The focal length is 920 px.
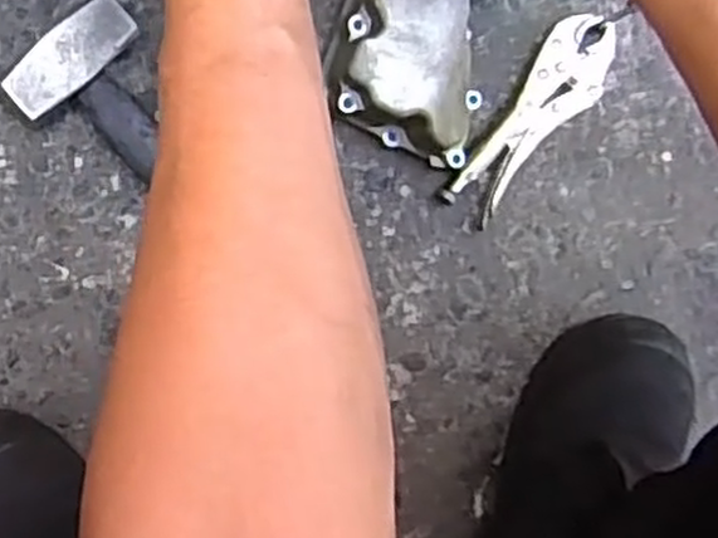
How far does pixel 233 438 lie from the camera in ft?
0.869

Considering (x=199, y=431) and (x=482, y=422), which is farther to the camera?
(x=482, y=422)

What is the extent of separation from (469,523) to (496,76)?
12.26 inches

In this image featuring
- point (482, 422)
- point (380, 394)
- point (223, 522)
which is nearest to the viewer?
point (223, 522)

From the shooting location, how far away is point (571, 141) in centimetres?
69.8

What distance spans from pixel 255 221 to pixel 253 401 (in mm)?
60

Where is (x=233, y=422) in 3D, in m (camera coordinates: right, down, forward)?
(-0.037, 0.044, 0.267)

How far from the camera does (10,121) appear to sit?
55.0 centimetres

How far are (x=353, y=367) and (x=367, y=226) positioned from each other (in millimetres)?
357

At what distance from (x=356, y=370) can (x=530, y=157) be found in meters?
0.420

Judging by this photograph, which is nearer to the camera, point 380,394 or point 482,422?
point 380,394

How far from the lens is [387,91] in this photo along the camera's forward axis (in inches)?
23.26

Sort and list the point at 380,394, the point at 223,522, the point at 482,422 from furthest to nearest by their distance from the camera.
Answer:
the point at 482,422, the point at 380,394, the point at 223,522

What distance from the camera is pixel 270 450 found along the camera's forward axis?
0.267 meters

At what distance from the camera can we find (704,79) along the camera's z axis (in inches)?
14.15

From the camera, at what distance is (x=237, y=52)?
32.2cm

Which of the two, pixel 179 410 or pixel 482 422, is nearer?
pixel 179 410

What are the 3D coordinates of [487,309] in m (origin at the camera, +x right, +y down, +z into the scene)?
(0.084, 0.027, 0.682)

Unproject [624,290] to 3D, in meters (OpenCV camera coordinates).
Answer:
(0.183, 0.013, 0.720)

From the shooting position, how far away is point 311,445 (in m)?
0.273

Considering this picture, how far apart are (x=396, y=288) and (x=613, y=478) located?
0.564 ft

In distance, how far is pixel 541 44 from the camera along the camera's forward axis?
67.9cm

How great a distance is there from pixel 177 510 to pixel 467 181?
0.444 m
